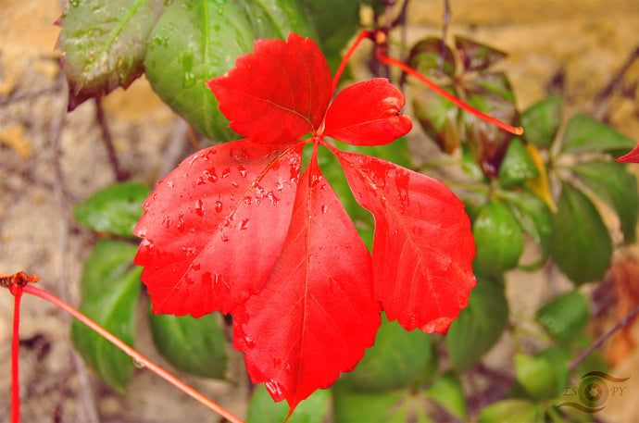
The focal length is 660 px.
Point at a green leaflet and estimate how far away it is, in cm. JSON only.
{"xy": [108, 313], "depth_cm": 24.7}
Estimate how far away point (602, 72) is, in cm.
32.3
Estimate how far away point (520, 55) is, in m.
0.32
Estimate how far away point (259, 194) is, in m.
0.16
